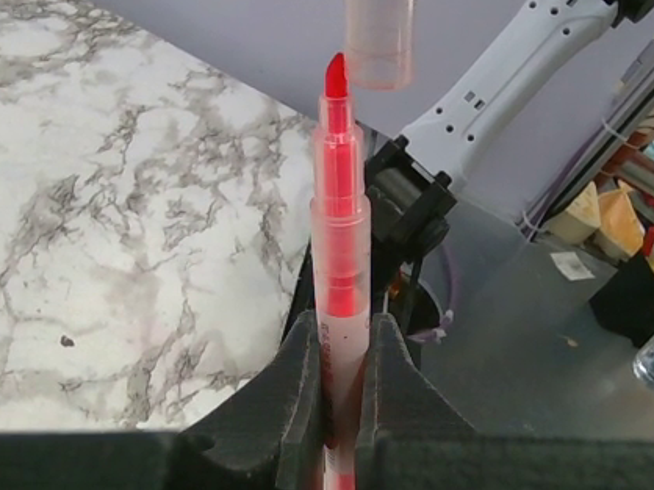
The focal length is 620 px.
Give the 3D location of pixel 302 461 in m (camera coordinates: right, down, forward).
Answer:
(-0.003, 0.025, 0.072)

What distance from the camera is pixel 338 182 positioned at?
0.096 metres

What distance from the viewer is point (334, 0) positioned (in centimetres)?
73.6

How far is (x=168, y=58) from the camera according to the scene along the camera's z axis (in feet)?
2.413

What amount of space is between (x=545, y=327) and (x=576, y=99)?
0.293 m

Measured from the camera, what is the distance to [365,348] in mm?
115

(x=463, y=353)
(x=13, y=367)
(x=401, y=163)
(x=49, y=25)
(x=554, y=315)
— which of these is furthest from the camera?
(x=554, y=315)

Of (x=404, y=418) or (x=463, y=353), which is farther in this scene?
(x=463, y=353)

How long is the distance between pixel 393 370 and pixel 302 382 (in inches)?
0.62

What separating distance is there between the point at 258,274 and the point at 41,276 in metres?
0.174

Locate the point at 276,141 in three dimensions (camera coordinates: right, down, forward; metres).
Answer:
(-0.057, -0.119, 0.717)

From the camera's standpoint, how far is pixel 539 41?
46.0 centimetres

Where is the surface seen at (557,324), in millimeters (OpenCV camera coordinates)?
(279, 96, 718)

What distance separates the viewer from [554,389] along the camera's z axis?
2.057ft

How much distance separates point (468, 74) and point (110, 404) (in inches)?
13.99

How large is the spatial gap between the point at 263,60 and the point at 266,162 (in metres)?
0.184

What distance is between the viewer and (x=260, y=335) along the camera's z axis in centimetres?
50.0

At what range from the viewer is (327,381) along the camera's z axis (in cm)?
11.2

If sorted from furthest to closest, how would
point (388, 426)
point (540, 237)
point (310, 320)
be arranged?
1. point (540, 237)
2. point (310, 320)
3. point (388, 426)

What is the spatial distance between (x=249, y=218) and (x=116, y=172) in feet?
0.408

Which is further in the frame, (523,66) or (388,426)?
(523,66)

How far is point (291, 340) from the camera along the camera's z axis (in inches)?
4.79

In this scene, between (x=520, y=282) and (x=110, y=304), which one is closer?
(x=110, y=304)
